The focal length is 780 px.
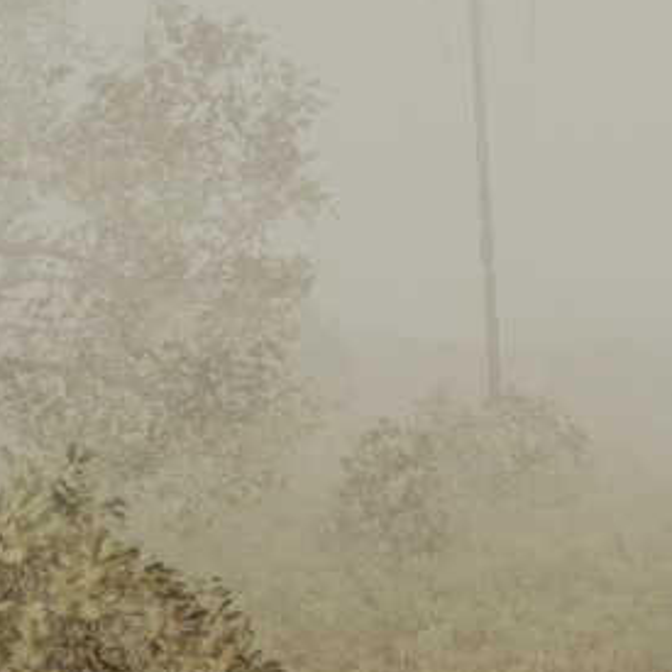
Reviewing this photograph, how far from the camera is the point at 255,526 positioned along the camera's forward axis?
14.1 meters

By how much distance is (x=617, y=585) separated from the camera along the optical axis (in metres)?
11.6

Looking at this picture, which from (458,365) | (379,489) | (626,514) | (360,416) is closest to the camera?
(379,489)

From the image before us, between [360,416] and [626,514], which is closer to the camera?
[626,514]

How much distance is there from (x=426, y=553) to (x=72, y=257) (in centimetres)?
748

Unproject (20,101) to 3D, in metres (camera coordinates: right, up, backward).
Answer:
(-6.17, 4.52, -18.06)

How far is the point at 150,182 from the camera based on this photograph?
491 inches

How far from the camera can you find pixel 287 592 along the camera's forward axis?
10.9 meters

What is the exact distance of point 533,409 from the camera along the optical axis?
14907 millimetres

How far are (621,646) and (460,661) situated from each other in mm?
2105

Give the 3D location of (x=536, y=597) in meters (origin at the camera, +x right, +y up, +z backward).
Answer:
(3.07, -4.01, -11.15)

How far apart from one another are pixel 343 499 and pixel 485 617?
137 inches

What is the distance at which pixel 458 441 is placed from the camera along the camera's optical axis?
16.3 metres

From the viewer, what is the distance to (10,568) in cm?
585

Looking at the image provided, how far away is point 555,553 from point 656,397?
17537mm

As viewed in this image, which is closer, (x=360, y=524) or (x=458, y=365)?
(x=360, y=524)

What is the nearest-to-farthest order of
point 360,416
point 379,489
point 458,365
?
point 379,489 < point 360,416 < point 458,365

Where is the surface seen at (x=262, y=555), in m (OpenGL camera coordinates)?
(-1.18, -3.81, -13.21)

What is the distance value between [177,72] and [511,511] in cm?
962

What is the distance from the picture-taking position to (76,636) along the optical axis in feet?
21.7

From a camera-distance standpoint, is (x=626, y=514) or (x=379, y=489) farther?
(x=626, y=514)
